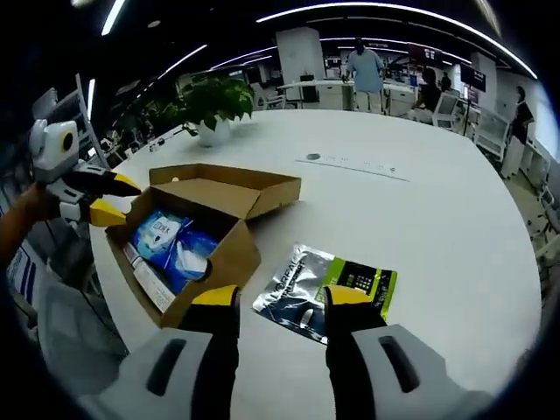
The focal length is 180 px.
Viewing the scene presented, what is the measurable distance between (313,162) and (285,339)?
1.310 feet

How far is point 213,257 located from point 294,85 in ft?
12.001

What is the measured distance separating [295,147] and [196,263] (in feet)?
1.466

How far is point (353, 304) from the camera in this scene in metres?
0.077

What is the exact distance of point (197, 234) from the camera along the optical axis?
0.263 metres

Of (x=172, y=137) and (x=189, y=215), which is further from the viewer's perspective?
(x=172, y=137)

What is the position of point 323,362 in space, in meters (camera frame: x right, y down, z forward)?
(0.046, 0.171, 0.145)

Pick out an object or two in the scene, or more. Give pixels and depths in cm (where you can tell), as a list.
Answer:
- brown cardboard shoe box (229,255): 19.6 cm
- potted plant (210,105): 55.7 cm
- round cable port (311,157)

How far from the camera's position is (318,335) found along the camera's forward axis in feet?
0.555

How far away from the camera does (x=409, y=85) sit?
10.467 ft

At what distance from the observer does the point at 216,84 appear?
0.533 m

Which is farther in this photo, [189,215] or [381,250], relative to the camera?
[189,215]

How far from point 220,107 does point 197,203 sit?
1.630 feet

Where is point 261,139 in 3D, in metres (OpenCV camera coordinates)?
(-0.074, -0.251, 0.654)

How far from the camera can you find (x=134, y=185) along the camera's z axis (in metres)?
0.199

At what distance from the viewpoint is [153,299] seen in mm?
160

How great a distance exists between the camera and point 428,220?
0.257 meters

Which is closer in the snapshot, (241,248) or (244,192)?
(241,248)
